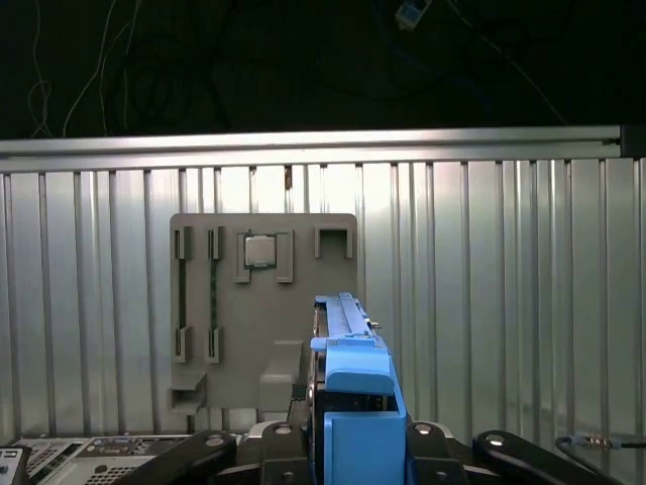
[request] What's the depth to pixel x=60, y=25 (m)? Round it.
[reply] 1.25
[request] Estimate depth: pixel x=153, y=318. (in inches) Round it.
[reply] 18
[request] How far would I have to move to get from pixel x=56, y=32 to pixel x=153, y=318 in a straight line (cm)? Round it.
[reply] 129
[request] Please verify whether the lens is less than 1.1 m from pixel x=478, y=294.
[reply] Yes.
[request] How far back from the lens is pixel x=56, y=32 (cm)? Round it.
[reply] 125
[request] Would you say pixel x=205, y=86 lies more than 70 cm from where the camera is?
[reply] Yes.
